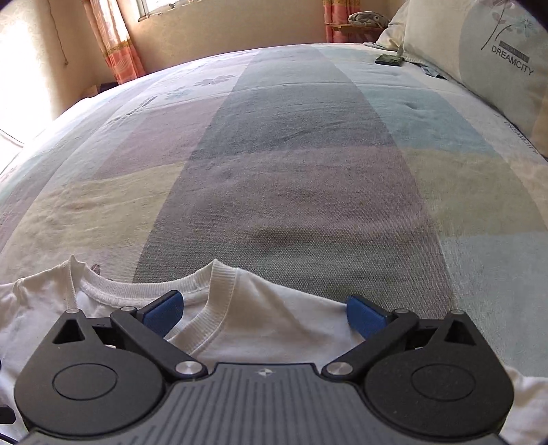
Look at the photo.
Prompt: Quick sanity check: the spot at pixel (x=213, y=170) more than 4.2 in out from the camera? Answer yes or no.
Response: yes

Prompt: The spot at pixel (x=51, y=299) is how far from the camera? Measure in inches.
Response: Roughly 7.2 in from the viewpoint.

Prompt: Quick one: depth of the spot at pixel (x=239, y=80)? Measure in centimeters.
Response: Approximately 50.0 cm.

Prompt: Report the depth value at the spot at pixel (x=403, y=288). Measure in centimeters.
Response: Maybe 14.8 cm.

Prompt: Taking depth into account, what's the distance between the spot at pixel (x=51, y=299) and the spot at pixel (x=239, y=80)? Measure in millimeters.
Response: Roughly 544 mm in a straight line.

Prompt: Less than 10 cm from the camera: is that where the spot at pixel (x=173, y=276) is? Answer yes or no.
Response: no

